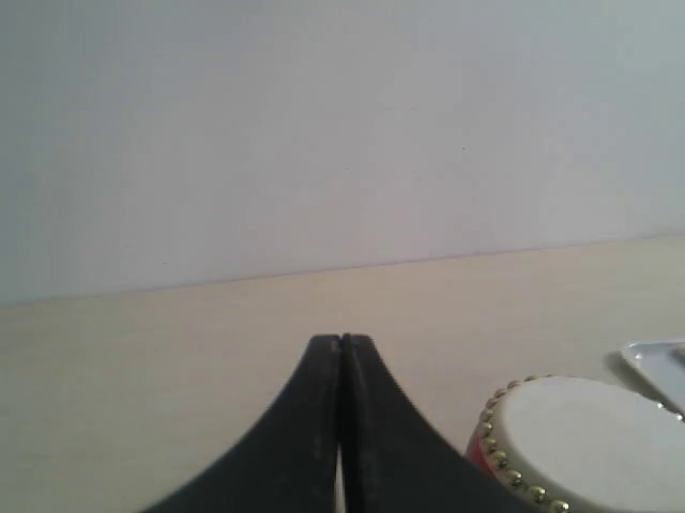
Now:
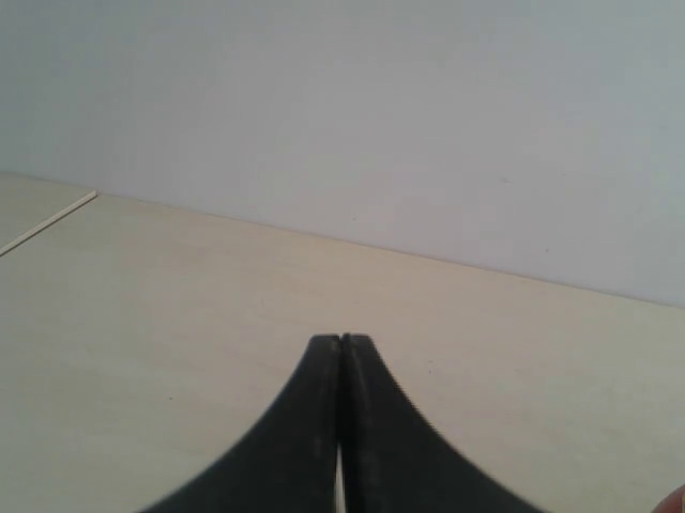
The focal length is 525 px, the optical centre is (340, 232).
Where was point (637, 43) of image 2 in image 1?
[368, 43]
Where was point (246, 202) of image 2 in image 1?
[35, 284]
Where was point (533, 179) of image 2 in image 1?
[322, 182]
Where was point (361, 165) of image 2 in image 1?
[152, 211]
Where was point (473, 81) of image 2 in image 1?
[237, 106]
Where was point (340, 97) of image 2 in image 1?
[107, 149]
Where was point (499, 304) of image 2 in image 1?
[324, 305]
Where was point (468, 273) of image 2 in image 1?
[291, 285]
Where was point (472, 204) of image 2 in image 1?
[276, 220]
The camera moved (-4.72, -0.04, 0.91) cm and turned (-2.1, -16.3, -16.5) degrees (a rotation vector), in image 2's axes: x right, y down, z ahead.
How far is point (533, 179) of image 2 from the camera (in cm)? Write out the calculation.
Same point in image 1: (322, 182)
Lens distortion: small
Without the rotation = (322, 182) rotated by (2.1, 16.3, 16.5) degrees = (491, 179)
Disparity in x = 491 - 533 = -42 px
Pixels from centre = 491 - 340 = 151 px
Depth = (focal length * move right - pixels from centre * move ahead) / disparity = (525 * (-4.72) - 151 * 0.91) / (-42) = (-2478 - 137.41) / (-42) = -2615.41 / (-42) = 62.3 cm
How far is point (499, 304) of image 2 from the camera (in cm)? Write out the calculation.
Same point in image 1: (324, 305)
Lens distortion: small
Without the rotation = (324, 305) rotated by (2.1, 16.3, 16.5) degrees = (456, 301)
Disparity in x = 456 - 499 = -43 px
Pixels from centre = 456 - 340 = 116 px
Depth = (focal length * move right - pixels from centre * move ahead) / disparity = (525 * (-4.72) - 116 * 0.91) / (-43) = (-2478 - 105.56) / (-43) = -2583.56 / (-43) = 60.1 cm
